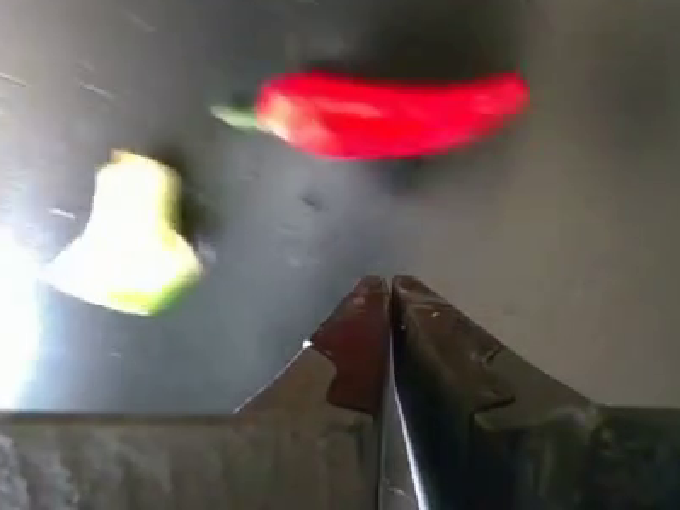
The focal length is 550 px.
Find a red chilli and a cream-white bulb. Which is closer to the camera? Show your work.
Red chilli: at (382, 115), depth ~ 10.2 cm
Cream-white bulb: at (132, 239), depth ~ 13.2 cm
Depths: 10.2 < 13.2
Answer: red chilli
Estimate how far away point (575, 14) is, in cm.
10.3
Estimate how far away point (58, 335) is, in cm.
16.0
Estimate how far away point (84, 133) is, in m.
0.129
